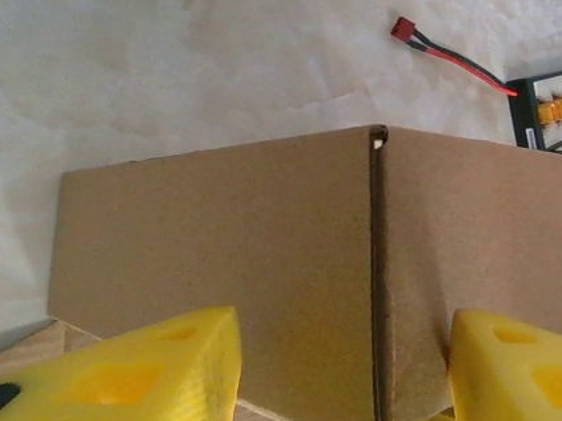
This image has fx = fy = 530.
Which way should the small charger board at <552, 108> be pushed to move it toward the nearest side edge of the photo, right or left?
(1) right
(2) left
1
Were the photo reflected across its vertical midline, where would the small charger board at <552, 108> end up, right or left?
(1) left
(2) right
1
